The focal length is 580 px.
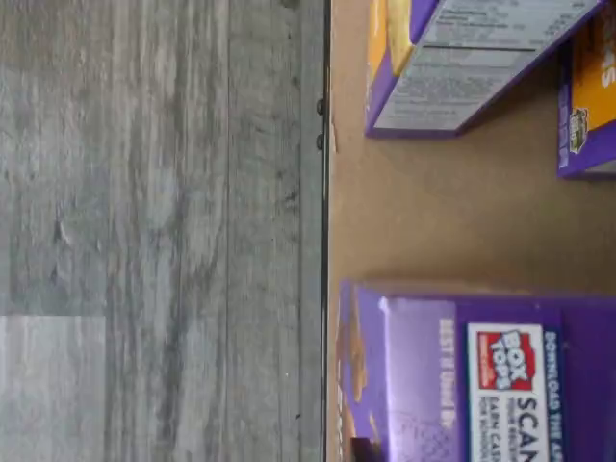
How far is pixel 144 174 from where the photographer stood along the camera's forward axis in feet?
1.231

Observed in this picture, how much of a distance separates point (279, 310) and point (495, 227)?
0.476ft

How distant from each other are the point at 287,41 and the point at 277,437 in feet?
0.841

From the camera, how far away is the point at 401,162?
0.311 meters

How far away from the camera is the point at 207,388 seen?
371 millimetres

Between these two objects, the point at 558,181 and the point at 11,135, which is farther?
the point at 11,135

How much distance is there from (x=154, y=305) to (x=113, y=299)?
26 millimetres

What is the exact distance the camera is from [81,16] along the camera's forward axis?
14.89 inches

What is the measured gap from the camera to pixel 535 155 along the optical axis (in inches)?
12.28

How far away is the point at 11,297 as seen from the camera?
36.9 centimetres

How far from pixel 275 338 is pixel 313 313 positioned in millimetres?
29

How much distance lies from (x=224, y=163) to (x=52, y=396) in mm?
182

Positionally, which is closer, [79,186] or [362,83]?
[362,83]

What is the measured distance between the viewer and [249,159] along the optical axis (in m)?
0.379

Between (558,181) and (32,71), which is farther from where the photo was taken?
(32,71)

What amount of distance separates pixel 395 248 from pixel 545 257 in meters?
0.080

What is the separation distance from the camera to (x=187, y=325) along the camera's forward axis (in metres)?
0.372

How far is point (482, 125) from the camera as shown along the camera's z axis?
0.312m

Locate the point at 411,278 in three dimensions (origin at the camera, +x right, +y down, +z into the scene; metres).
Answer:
(0.051, 0.020, 0.310)

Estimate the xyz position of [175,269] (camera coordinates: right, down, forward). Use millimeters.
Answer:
(-91, 18, 374)

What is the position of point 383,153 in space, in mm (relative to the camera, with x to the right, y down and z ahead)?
(36, -47, 311)
